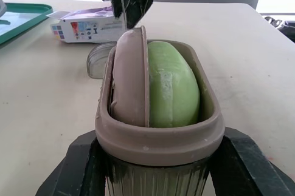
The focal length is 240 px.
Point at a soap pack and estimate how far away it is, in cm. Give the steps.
Location: (89, 22)
Edges: (84, 10), (90, 42)
Size in the image = √((90 − 84)² + (42 − 10)²) = 33 px
Actual size ≈ 4.8 cm
Distance = focal length × actual size ÷ size in the image = 240 × 4.8 ÷ 33 = 34.9 cm
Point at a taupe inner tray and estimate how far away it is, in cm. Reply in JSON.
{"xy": [130, 80], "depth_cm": 7.5}
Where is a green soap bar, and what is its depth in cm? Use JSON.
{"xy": [174, 86], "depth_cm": 7.6}
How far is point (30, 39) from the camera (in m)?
0.376
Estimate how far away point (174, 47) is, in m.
0.104
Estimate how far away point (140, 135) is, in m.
0.065
